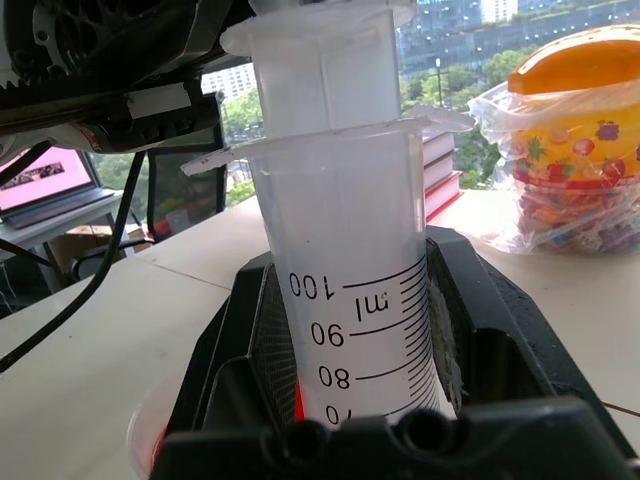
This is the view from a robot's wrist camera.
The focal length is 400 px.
Which of the barrel @ column 345, row 251 and the point at column 602, row 77 is at the greater distance from the camera?
point at column 602, row 77
Depth to the point at column 235, row 44, please. (Unit: centimeters) Just the number.
7.2
